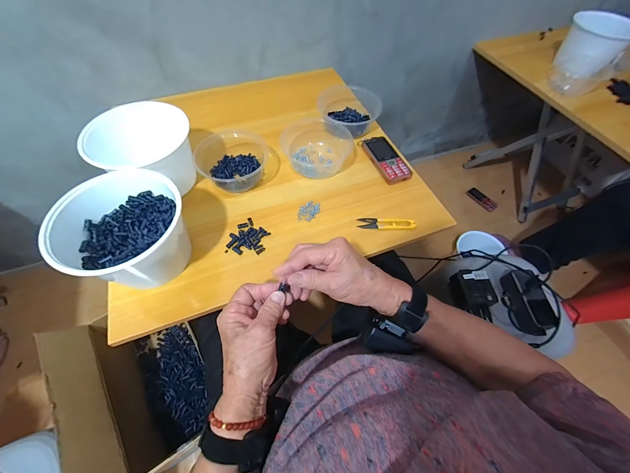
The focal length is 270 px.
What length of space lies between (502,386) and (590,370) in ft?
3.094

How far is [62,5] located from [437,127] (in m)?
1.223

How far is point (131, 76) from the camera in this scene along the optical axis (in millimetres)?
648

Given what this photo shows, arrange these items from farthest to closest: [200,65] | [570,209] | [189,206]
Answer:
[570,209], [200,65], [189,206]

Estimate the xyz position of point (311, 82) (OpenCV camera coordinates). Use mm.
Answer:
(-10, -408, 715)

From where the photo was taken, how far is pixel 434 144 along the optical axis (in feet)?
4.158

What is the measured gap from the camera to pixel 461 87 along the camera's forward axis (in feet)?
3.488

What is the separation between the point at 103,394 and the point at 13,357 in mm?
522

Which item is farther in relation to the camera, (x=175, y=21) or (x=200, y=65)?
(x=200, y=65)

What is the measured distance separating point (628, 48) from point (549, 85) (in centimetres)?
23.2

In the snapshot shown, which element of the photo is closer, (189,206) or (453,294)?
(189,206)

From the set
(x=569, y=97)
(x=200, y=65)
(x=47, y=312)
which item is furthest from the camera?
(x=47, y=312)

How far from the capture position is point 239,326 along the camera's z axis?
0.306 metres

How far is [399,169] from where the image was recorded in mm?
556

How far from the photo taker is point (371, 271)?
1.071ft

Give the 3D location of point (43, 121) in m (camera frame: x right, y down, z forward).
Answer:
(-0.652, -0.277, 0.647)

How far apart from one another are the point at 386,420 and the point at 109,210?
1.557ft

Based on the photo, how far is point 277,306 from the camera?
0.332m

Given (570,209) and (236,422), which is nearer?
(236,422)

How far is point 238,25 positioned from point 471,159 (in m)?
1.133

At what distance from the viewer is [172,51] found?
631 mm

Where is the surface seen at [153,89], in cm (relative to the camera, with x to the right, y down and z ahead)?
(-40.9, -37.1, 68.0)

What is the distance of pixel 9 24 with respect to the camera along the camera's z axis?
512 mm
